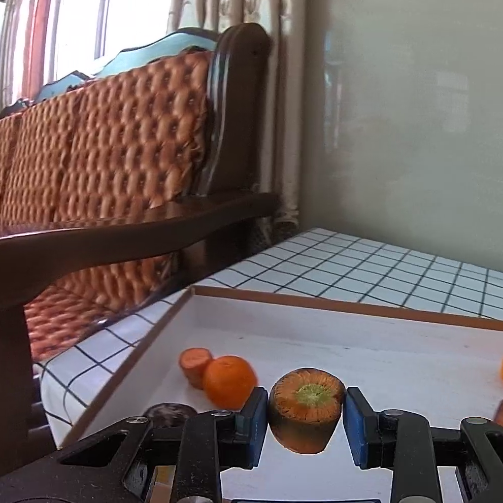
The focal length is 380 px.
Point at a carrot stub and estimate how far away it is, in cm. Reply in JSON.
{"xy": [305, 415], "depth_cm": 13.3}
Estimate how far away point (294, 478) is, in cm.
21.7
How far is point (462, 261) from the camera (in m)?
0.64
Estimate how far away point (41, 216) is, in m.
0.84
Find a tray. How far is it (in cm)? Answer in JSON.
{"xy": [358, 308], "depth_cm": 33.7}
